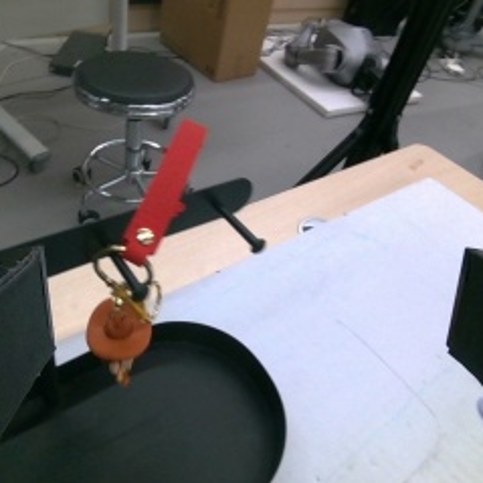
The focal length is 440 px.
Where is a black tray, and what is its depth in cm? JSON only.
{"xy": [188, 427], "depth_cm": 33.4}
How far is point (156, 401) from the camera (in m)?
0.345
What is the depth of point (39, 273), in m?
0.088
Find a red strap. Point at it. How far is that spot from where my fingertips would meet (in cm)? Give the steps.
Where the fingertips would meet: at (246, 267), depth ≈ 11.2 cm
Red strap: at (162, 205), depth ≈ 21.8 cm
Ahead = object depth - fingertip depth = 21.8 - 11.2 = 10.6 cm
Right of the fingertips ≈ -3.1 cm
Down from the fingertips ≈ -2.4 cm
Straight-line distance = √(ahead² + right² + down²) = √(10.6² + (-3.1)² + (-2.4)²) = 11.3 cm
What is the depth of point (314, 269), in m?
0.480
